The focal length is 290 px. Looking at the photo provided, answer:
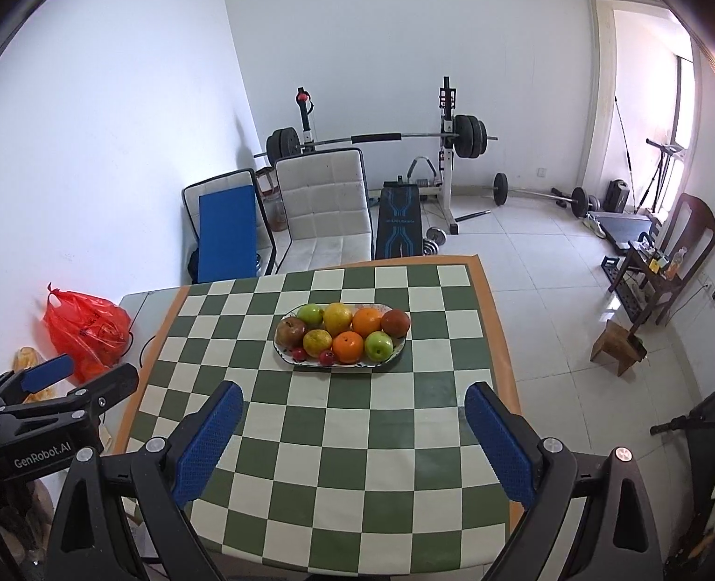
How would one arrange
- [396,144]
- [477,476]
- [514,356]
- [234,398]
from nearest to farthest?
1. [234,398]
2. [477,476]
3. [514,356]
4. [396,144]

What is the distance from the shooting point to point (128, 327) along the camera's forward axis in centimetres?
68.7

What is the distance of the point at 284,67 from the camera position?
1654 mm

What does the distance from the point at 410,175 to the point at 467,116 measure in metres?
0.731

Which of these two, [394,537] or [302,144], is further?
[302,144]

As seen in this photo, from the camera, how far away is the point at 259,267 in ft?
4.257

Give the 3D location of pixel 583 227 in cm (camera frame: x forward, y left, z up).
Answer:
(198.4, -206.5, 60.2)

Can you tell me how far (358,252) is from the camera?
1.280 meters

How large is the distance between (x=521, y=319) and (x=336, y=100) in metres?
2.002

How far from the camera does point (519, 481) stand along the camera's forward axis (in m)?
0.063

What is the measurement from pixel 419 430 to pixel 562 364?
1224mm

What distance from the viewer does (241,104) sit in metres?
1.743

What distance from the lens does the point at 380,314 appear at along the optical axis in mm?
578

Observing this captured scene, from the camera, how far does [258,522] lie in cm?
34.8

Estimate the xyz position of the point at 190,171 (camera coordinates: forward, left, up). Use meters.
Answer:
(1.253, 0.885, 0.646)

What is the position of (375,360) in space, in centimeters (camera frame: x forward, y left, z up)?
(51.7, -3.3, -12.8)

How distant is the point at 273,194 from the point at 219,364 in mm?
1812

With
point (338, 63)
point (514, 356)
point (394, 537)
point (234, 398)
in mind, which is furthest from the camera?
point (338, 63)

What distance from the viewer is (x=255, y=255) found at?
1.204m

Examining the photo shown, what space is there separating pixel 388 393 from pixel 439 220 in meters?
1.909

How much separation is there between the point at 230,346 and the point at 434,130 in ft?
7.210

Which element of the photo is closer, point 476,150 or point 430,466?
point 430,466

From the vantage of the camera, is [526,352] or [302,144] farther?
[302,144]
